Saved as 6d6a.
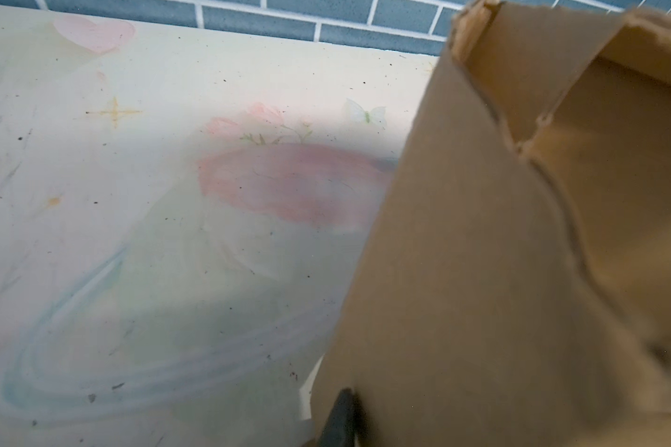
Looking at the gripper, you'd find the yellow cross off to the left in this shot.
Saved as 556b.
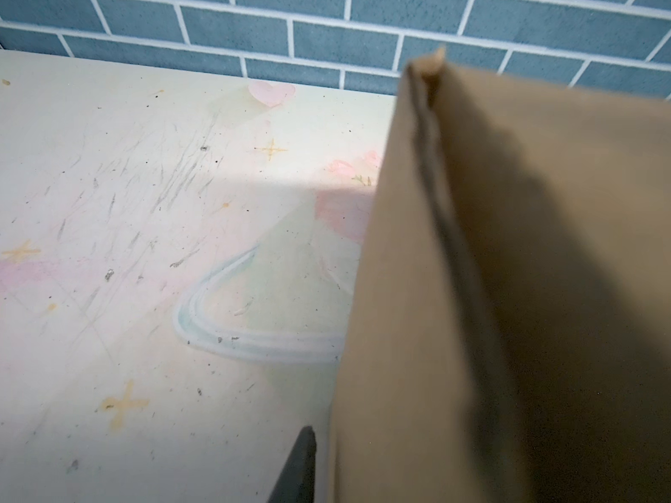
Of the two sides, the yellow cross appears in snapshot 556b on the left.
